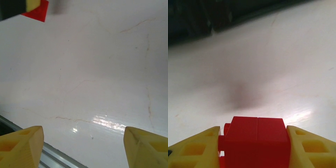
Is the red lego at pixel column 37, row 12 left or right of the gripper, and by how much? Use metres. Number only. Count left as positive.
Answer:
+0.07
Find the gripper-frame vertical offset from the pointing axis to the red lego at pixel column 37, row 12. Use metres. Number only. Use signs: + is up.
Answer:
+0.08
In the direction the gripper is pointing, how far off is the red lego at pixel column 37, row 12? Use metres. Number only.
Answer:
0.17
